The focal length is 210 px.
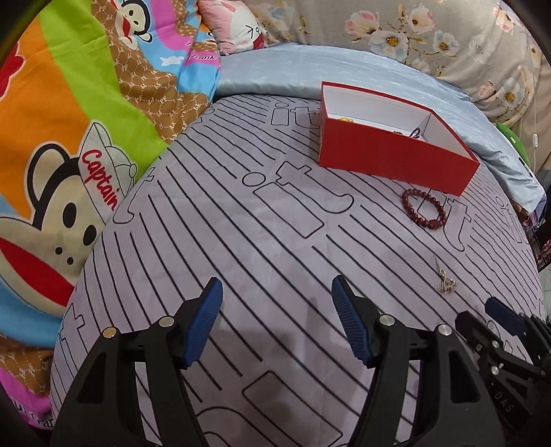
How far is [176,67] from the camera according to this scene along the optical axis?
340 mm

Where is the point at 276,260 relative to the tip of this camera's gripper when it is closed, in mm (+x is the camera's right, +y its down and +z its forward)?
(1, -4, 40)

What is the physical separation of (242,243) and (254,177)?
0.279 ft

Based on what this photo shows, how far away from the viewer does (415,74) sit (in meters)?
0.692

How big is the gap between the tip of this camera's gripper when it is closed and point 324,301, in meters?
0.049

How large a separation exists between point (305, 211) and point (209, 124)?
0.234 meters

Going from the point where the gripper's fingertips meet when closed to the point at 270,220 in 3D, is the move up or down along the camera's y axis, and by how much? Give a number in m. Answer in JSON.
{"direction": "up", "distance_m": 0.038}

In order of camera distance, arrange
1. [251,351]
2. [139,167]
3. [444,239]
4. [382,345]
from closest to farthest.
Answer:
[382,345] < [251,351] < [444,239] < [139,167]

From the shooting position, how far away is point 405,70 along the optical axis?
2.278 ft

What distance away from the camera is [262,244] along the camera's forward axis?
0.180 metres

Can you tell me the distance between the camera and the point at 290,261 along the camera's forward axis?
17.1 cm

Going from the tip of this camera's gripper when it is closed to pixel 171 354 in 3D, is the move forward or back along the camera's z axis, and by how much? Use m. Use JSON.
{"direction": "back", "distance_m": 0.073}

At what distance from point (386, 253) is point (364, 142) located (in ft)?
0.393

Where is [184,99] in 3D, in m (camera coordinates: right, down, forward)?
(-0.198, -0.267, 0.371)

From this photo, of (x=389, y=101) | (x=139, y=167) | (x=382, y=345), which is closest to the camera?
(x=382, y=345)

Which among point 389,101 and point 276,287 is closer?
point 276,287

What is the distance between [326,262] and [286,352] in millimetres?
79

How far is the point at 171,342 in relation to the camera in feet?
0.212

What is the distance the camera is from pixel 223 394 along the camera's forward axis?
10.6cm

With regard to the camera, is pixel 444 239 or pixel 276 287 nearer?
pixel 276 287

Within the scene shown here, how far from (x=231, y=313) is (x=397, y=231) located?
172 millimetres

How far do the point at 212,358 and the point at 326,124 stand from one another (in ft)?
0.766

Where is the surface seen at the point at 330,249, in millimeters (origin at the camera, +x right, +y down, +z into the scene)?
(48, 22, 178)

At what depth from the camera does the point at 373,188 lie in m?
0.223

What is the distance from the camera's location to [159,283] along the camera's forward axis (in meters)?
0.155

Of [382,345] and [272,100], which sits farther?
[272,100]

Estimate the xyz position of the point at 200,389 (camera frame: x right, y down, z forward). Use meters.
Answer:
(-0.052, 0.116, 0.107)
